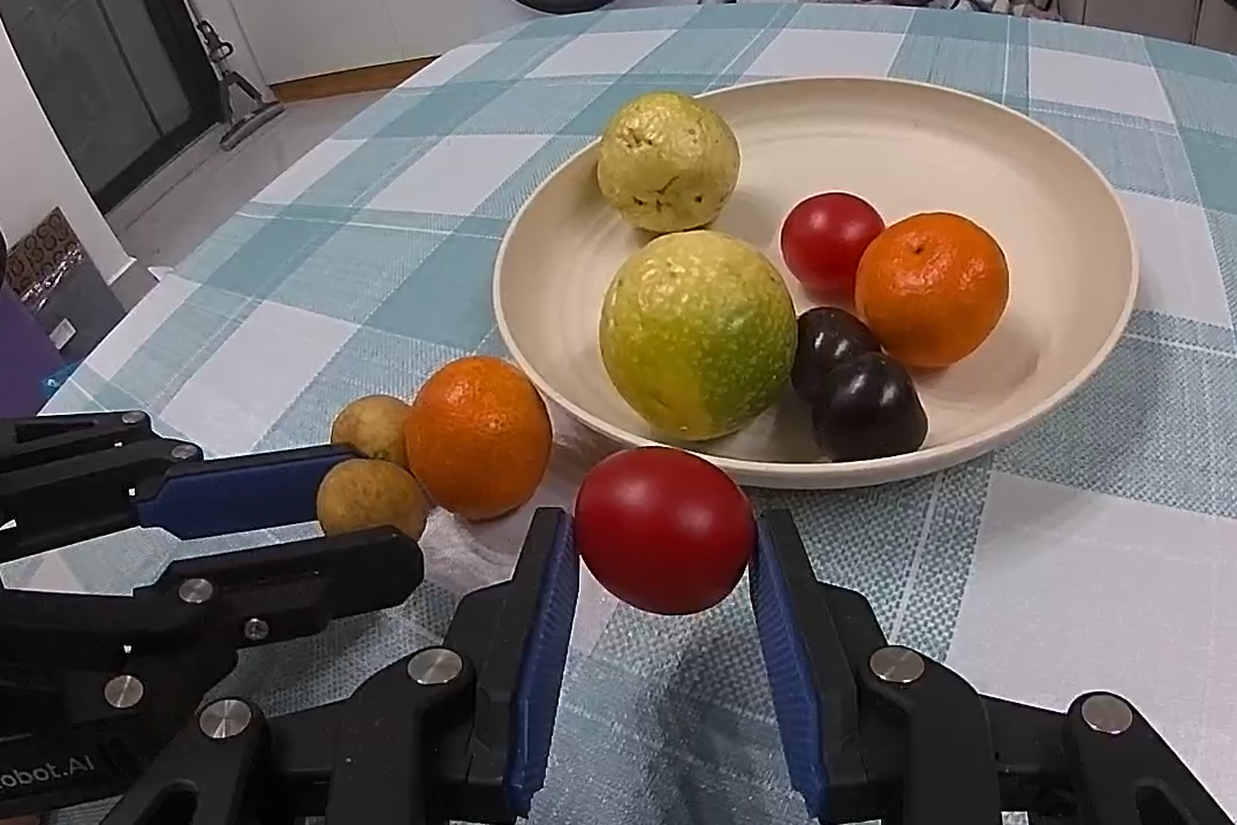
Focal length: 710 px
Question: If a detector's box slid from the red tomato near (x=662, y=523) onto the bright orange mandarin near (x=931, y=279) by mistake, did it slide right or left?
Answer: Right

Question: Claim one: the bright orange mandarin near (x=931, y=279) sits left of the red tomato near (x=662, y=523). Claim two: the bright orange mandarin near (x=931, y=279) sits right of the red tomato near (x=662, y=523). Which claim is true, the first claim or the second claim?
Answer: The second claim

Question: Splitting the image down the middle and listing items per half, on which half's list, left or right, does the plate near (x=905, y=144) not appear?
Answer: Left

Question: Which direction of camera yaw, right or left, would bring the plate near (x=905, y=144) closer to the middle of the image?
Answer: Right

